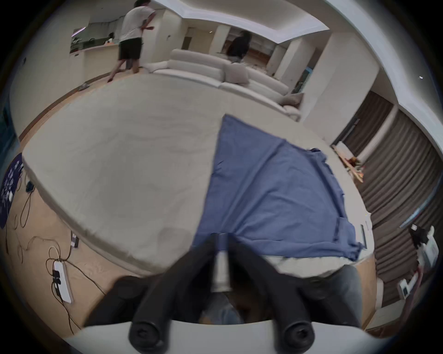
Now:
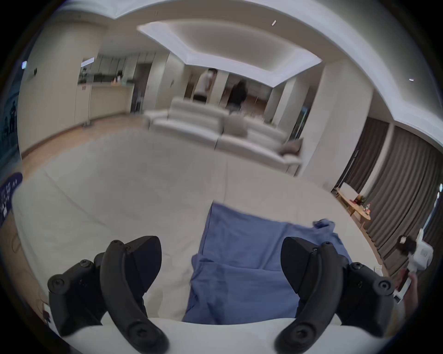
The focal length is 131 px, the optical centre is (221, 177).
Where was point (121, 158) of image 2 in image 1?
[139, 89]
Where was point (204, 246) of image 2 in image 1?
[221, 135]
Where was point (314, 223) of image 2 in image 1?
[309, 149]
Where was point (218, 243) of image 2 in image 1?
[232, 136]
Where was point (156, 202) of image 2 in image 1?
[179, 110]
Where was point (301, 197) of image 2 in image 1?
[298, 133]
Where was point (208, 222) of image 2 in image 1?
[222, 124]
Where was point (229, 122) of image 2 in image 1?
[231, 70]
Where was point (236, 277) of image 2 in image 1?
[248, 157]
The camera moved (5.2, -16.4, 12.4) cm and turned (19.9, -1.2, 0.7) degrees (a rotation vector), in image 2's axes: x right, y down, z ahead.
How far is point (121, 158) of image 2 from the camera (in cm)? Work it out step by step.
Same point in image 1: (139, 89)
Lens distortion: too large to triangulate
Depth by eye: about 48.7 cm
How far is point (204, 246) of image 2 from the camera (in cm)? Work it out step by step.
Same point in image 1: (221, 135)
Lens distortion: too large to triangulate
Depth by eye: about 30.5 cm
